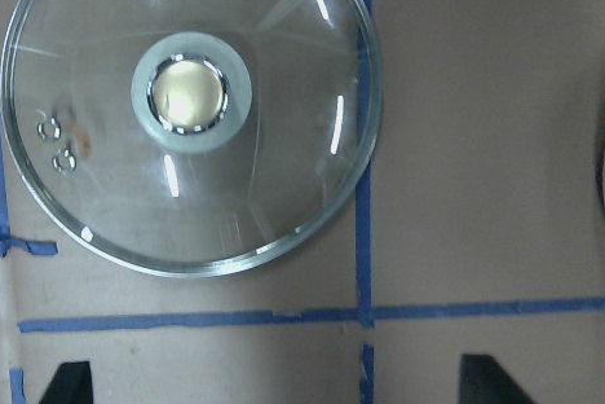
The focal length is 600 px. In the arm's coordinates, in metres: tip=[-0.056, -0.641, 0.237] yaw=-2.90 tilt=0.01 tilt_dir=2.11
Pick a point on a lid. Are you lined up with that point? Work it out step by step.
Lid: pixel (190, 82)
Spot straight below the gripper: (242, 203)
Error right in the image ≈ -0.029 m
Error up in the image ≈ 0.078 m
Image right, in the arm's axes = (cos(yaw), sin(yaw)) = (cos(-2.90), sin(-2.90)) = (-0.971, -0.239)
Image up, in the arm's axes = (-sin(yaw), cos(yaw)) = (0.239, -0.971)
Move = error right * image right + error up * image up = -0.029 * (-0.971, -0.239) + 0.078 * (0.239, -0.971) = (0.047, -0.069) m
Goal = tip + move = (-0.056, -0.641) + (0.047, -0.069) = (-0.009, -0.710) m
Distance to move = sqrt(0.047^2 + (-0.069)^2) = 0.083 m
Lined up (within 0.02 m)? 0.083 >= 0.02, so no
